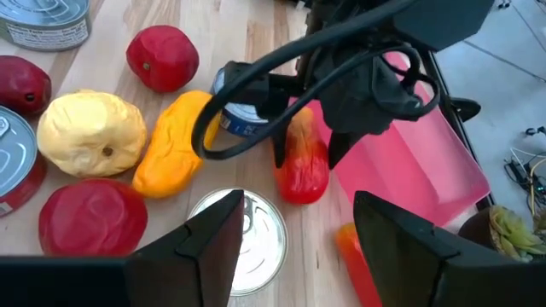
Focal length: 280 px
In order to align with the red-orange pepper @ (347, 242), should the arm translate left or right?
right

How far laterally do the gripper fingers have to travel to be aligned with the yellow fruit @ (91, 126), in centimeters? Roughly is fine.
left 14 cm

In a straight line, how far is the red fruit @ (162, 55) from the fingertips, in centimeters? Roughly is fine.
22 cm

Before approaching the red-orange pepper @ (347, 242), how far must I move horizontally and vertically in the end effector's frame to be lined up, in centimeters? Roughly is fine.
right 6 cm, down 13 cm

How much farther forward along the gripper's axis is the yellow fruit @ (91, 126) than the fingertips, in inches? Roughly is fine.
4 in

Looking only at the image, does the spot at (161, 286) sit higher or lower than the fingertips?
lower

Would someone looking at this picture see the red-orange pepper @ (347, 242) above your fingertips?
no

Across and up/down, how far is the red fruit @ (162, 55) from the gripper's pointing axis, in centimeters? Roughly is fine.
left 12 cm, up 5 cm

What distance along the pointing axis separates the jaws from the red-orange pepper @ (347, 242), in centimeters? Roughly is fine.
14 cm

